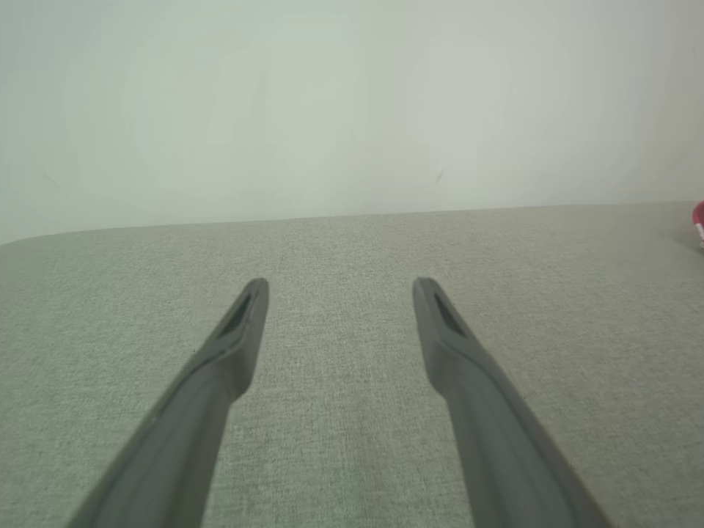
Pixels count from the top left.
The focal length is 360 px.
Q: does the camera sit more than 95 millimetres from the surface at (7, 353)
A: yes
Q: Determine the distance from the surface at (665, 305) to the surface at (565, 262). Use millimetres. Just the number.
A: 78
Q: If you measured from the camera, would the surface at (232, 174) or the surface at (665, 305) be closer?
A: surface at (665, 305)
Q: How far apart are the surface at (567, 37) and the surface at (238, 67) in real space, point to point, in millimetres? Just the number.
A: 466
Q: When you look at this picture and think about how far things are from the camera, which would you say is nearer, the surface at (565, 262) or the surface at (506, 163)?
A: surface at (565, 262)
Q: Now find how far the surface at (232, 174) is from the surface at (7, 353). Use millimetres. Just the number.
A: 382
